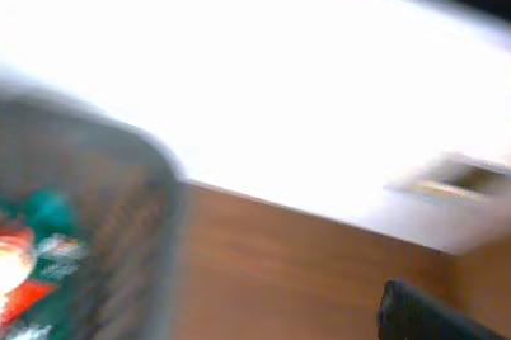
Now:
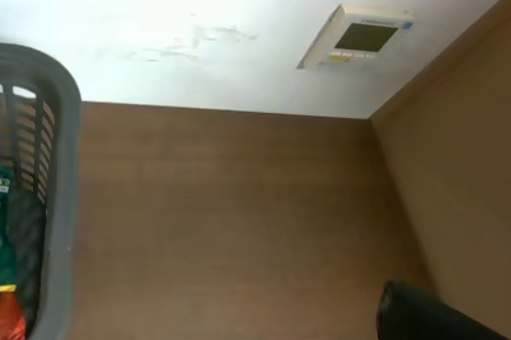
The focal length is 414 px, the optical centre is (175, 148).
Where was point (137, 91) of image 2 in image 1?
[219, 173]
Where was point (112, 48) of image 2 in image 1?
[209, 129]
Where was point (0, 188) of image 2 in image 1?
[75, 254]
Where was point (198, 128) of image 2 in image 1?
[271, 223]
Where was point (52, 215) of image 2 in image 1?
[145, 326]
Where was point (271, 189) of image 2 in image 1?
[337, 308]
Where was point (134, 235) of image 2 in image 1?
[187, 326]
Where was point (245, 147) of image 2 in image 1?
[316, 255]
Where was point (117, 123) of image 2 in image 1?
[191, 199]
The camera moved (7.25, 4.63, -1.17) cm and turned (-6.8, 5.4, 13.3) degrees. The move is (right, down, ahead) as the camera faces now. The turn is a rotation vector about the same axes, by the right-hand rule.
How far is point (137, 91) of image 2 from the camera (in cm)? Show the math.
In image 1: (219, 173)
Lens distortion: small
With the camera's turn undone = (219, 173) rotated by (6.8, -5.4, -13.3) degrees = (179, 118)
Parallax in x = 179 - 137 = 42 px
Pixels from centre = 179 - 175 = 4 px
Depth = (focal length × move right - pixels from centre × move ahead) / parallax = (414 × 7.25 - 4 × (-1.17)) / 42 = (3001.5 - (-4.68)) / 42 = 3006.18 / 42 = 71.6 cm
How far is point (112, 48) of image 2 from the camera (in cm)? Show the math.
In image 1: (209, 129)
Lens distortion: small
With the camera's turn undone = (209, 129) rotated by (6.8, -5.4, -13.3) degrees = (159, 77)
Parallax in x = 159 - 112 = 47 px
Pixels from centre = 159 - 175 = -16 px
Depth = (focal length × move right - pixels from centre × move ahead) / parallax = (414 × 7.25 - (-16) × (-1.17)) / 47 = (3001.5 - 18.72) / 47 = 2982.78 / 47 = 63.5 cm
